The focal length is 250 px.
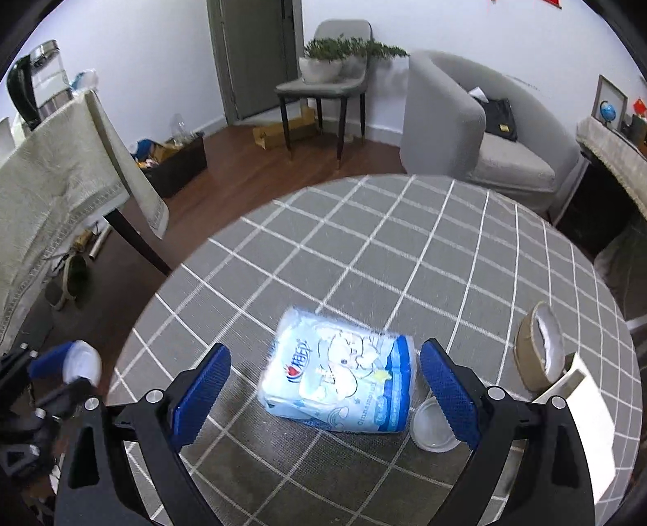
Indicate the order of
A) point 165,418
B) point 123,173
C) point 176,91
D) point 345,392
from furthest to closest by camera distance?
point 176,91, point 123,173, point 345,392, point 165,418

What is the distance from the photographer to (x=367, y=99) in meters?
1.299

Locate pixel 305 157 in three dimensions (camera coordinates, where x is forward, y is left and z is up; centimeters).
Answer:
(134.0, 10.3, 59.9)

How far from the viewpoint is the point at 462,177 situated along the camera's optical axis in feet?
2.221

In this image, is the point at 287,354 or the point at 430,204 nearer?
the point at 287,354

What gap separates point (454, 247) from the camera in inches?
7.10

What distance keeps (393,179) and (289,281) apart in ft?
0.499

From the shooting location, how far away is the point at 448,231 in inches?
7.53

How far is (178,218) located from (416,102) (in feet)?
3.821

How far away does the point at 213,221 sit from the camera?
40.28 inches

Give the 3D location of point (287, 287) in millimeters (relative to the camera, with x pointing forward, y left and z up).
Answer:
(163, 23, -16)

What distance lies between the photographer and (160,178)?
108.3 cm

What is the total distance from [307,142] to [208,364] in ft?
5.324

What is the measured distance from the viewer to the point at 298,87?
1010 millimetres

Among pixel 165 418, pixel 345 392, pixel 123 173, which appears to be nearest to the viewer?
pixel 165 418

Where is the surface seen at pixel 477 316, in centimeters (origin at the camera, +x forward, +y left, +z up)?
(14.2, -10.2, -3.4)

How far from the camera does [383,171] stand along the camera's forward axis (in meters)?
1.216

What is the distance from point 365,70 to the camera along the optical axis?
3.402 feet

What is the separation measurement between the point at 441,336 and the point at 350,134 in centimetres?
163.7

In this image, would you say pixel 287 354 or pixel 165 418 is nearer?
pixel 165 418

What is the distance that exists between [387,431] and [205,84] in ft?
7.698

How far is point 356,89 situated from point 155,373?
1.290 metres

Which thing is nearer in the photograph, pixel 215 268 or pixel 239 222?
pixel 215 268
